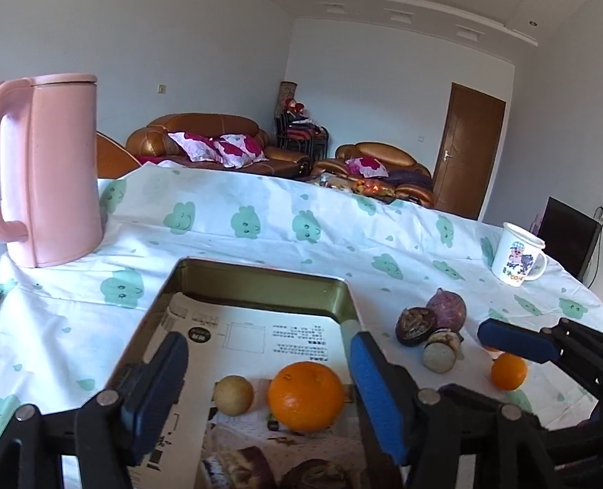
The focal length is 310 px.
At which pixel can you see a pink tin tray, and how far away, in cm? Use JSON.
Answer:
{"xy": [262, 275], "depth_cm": 26.3}

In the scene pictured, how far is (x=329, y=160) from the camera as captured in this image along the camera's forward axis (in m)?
3.748

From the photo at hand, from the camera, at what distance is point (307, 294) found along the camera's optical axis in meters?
0.274

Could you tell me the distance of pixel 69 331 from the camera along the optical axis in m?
0.182

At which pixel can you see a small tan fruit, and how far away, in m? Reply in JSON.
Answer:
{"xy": [233, 395], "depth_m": 0.160}

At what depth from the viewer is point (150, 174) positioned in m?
0.418

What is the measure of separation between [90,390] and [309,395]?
14.3 centimetres

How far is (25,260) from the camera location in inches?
9.20

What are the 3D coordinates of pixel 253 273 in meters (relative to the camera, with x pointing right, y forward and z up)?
(-0.041, 0.261, -0.026)

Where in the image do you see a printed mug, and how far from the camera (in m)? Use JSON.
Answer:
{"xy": [517, 258], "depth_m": 0.457}

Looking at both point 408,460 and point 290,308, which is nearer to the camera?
point 408,460

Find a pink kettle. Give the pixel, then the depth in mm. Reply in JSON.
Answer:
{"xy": [39, 169], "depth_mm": 218}

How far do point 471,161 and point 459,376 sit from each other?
179.37 inches

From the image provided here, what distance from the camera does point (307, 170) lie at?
12.506 ft

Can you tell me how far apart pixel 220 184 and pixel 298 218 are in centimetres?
13.2

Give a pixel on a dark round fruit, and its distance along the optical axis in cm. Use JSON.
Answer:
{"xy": [316, 478], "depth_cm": 11.6}

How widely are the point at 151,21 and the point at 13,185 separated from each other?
2.866 meters

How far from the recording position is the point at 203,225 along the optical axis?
0.416m

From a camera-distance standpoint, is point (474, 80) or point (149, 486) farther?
point (474, 80)

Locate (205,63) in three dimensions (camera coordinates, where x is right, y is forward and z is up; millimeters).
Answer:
(-1009, 2849, 2058)

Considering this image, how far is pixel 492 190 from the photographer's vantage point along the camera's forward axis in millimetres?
3832

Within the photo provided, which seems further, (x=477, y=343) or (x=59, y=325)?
(x=477, y=343)
